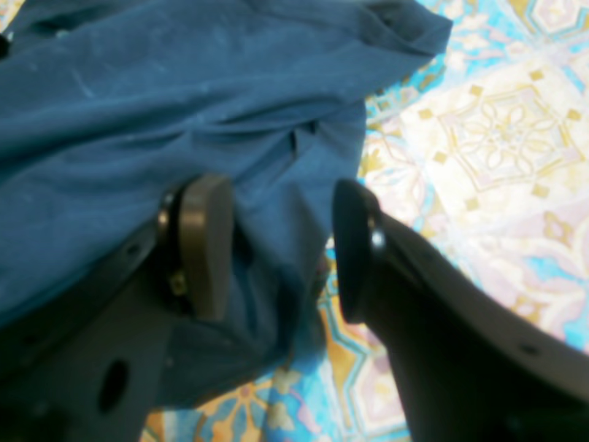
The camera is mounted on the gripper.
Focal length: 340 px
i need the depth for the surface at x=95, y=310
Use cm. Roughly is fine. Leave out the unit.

6

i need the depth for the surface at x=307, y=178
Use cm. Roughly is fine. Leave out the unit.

19

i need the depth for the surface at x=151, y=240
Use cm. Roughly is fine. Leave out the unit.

8

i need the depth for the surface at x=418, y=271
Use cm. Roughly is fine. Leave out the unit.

7

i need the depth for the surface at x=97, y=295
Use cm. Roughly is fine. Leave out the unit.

6

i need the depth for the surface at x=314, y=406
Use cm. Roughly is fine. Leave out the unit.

17

